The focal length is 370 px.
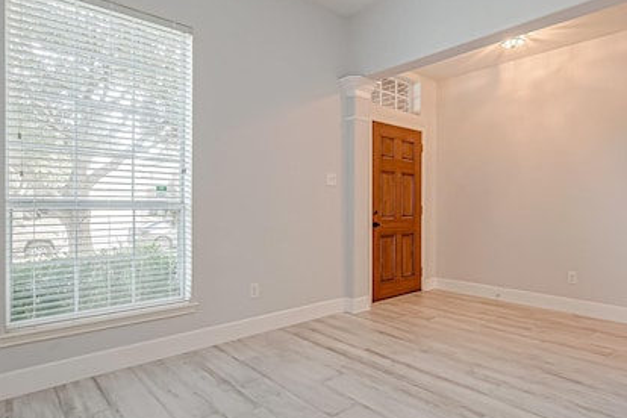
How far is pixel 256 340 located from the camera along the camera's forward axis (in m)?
3.17

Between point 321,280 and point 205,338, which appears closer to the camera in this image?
point 205,338

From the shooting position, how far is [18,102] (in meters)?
2.41

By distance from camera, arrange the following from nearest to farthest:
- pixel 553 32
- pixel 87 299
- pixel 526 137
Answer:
pixel 87 299
pixel 553 32
pixel 526 137

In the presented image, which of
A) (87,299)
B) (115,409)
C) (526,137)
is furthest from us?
(526,137)

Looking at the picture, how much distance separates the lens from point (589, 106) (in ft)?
11.4

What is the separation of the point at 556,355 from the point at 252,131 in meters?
2.98

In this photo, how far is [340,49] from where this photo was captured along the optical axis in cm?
388

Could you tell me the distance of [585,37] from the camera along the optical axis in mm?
3402

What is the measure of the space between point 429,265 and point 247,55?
134 inches

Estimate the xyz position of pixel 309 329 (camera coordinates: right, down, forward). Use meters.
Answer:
(0.00, 1.08, 3.39)

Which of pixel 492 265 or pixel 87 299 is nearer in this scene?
pixel 87 299

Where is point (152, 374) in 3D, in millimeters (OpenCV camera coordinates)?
(-1022, 1081, 2601)

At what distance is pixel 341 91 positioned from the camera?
390 centimetres

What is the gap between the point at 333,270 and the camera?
385 centimetres

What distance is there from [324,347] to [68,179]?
6.84 ft

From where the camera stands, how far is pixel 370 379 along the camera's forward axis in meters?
2.34

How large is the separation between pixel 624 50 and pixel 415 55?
83.7 inches

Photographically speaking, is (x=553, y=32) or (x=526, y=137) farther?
(x=526, y=137)

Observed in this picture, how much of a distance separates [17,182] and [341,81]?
2.74 meters

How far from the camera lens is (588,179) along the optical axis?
3.50 metres

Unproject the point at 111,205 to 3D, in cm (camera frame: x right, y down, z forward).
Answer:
(-132, -3, 270)

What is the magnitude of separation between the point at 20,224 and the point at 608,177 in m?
4.76
